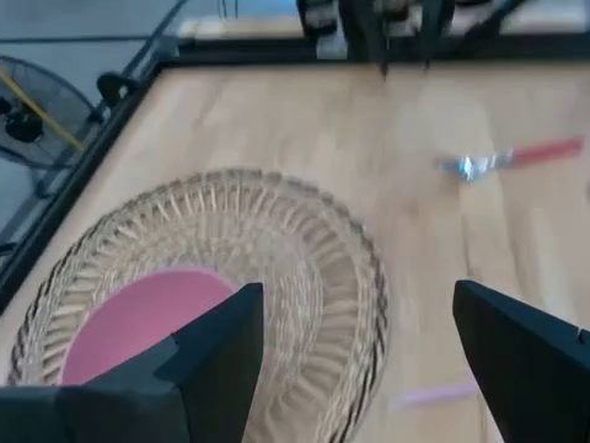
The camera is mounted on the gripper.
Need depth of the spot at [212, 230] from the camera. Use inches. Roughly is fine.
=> 18 in
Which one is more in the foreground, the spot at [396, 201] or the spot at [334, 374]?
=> the spot at [334, 374]
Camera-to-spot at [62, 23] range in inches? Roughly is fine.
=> 119 in
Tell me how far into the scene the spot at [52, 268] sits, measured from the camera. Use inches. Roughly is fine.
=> 19 in
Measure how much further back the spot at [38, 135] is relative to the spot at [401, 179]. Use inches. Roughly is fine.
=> 46 in
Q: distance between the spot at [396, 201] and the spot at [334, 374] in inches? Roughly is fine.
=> 8 in
